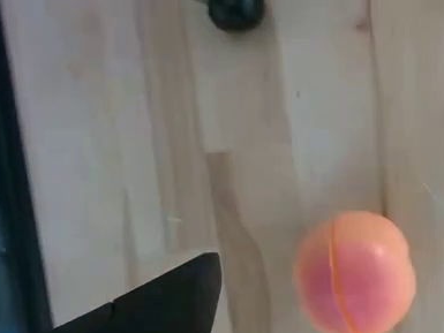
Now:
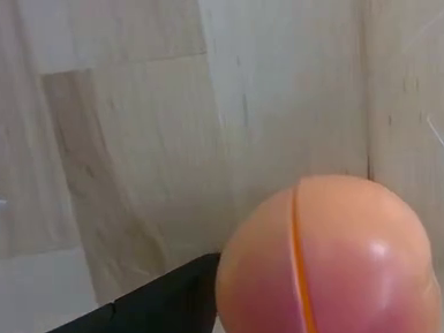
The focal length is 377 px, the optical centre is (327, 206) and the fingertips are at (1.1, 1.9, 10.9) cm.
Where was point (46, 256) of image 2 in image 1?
[199, 251]
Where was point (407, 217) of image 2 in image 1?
[397, 238]
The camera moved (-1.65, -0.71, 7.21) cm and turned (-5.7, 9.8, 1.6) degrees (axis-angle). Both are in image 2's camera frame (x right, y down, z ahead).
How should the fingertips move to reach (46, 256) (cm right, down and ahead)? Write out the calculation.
Same point in image 1: (199, 251)
Lens distortion: small
Without the rotation = (199, 251) rotated by (5.7, -9.8, -1.6) degrees = (124, 220)
Disparity in x = 124 - 46 = 78 px
Pixels from centre = 124 - 327 = -203 px
Depth = (focal length * move right - pixels from centre * move ahead) / disparity = (377 * (-1.65) - (-203) * 7.21) / 78 = (-622.05 - (-1463.63)) / 78 = 841.58 / 78 = 10.8 cm
Right of the camera = (x - centre x) * depth / focal length = (46 - 327) * 10.8 / 377 = -8.0 cm
Down from the camera = (y - centre y) * depth / focal length = (256 - 206) * 10.8 / 377 = 1.4 cm
Offset = (right, down, depth) - fingertips = (-8.0, 1.4, 10.8) - (1.1, 1.9, 10.9) = (-9.1, -0.5, -0.1) cm
Is that point where the fingertips would close? no
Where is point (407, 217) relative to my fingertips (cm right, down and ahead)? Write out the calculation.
Same point in image 1: (397, 238)
Lens distortion: small
Without the rotation = (397, 238) rotated by (5.7, -9.8, -1.6) degrees = (332, 199)
Disparity in x = 332 - 407 = -75 px
Pixels from centre = 332 - 327 = 5 px
Depth = (focal length * move right - pixels from centre * move ahead) / disparity = (377 * (-1.65) - 5 * 7.21) / (-75) = (-622.05 - 36.05) / (-75) = -658.1 / (-75) = 8.8 cm
Right of the camera = (x - centre x) * depth / focal length = (407 - 327) * 8.8 / 377 = 1.9 cm
Down from the camera = (y - centre y) * depth / focal length = (217 - 206) * 8.8 / 377 = 0.3 cm
Offset = (right, down, depth) - fingertips = (1.9, 0.3, 8.8) - (1.1, 1.9, 10.9) = (0.8, -1.6, -2.1) cm
Is that point where the fingertips would close? no
